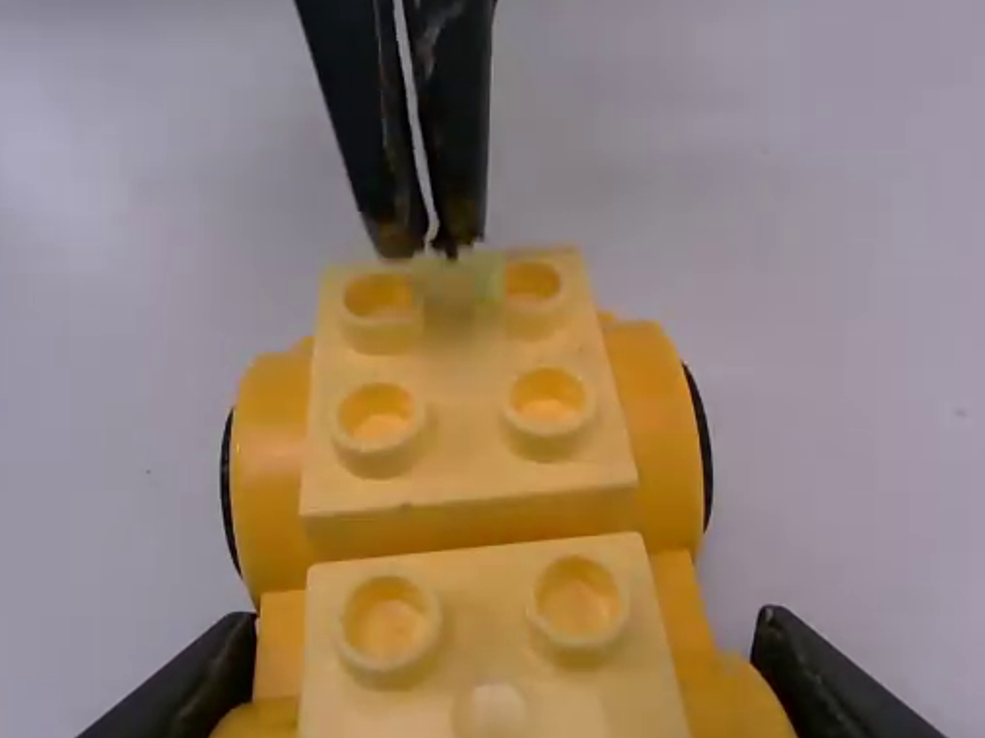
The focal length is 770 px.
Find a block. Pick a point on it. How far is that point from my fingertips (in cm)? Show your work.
Where the fingertips would meet: pixel (513, 655), depth ≈ 9.5 cm
Block: pixel (490, 688), depth ≈ 6.8 cm
Ahead = object depth - fingertip depth = 6.8 - 9.5 = -2.7 cm
Right of the fingertips ≈ -0.2 cm
Down from the fingertips ≈ -0.7 cm
Distance = √(ahead² + right² + down²) = √((-2.7)² + (-0.2)² + (-0.7)²) = 2.8 cm
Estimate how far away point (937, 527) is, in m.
0.11
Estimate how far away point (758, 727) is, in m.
0.07
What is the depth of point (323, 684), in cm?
7.0
